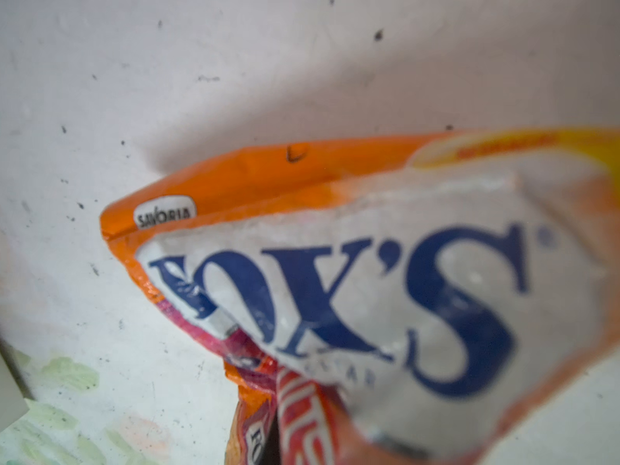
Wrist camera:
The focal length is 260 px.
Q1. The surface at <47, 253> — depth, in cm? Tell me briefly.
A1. Close to 12.8 cm.

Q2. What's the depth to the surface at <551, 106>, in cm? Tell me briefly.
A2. I'd say 6.6 cm.

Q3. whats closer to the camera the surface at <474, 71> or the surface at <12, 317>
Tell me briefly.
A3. The surface at <474, 71> is closest.

